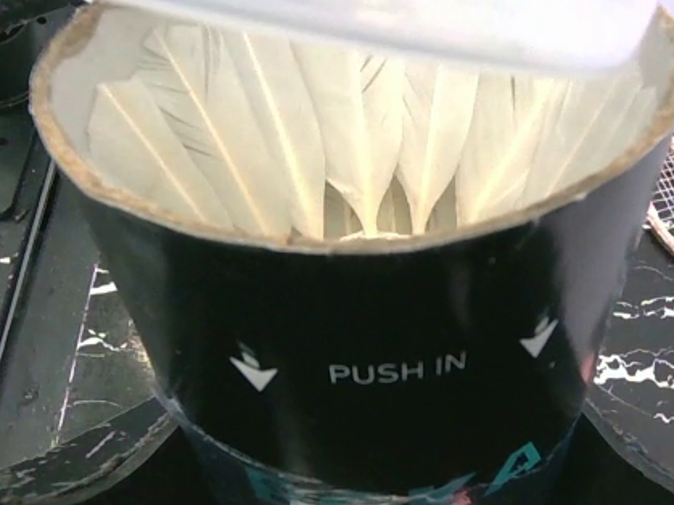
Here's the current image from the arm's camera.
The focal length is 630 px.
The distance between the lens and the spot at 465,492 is 7.6 centimeters.
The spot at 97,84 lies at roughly 7.8 centimeters from the camera.
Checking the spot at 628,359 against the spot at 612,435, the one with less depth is the spot at 612,435.
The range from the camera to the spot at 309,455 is 6.8 centimeters.
